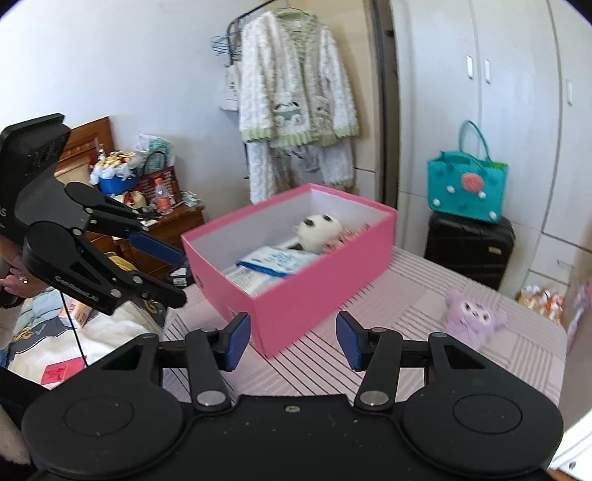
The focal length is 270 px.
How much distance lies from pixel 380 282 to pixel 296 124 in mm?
868

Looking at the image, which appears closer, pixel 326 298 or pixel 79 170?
pixel 326 298

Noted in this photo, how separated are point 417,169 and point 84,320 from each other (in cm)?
143.4

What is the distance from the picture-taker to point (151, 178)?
4.057 feet

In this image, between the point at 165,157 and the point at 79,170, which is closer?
the point at 79,170

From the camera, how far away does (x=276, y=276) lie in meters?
0.433

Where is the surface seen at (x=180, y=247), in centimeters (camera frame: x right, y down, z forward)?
(-52.8, -4.4, 123.4)

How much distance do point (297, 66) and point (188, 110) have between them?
720mm

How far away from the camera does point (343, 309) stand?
1.315 feet

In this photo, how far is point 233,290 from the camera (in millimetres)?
302

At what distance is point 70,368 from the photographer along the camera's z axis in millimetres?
556

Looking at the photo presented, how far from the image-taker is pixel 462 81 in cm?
74.8

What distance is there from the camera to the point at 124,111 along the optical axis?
110.1 cm

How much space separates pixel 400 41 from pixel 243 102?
2.346ft

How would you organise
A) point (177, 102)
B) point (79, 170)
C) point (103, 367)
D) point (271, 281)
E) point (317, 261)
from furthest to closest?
point (177, 102)
point (79, 170)
point (271, 281)
point (317, 261)
point (103, 367)

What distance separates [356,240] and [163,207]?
1.077 meters

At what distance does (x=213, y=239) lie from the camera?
445mm

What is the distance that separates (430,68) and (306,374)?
1.154 metres

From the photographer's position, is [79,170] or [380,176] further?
[380,176]

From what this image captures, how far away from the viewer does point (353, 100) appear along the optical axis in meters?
1.199

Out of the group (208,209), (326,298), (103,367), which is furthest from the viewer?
(208,209)

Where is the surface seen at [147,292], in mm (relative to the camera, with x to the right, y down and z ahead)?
(-111, 27, 191)

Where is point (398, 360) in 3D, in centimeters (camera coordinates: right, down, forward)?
(3.2, 3.1, 7.5)
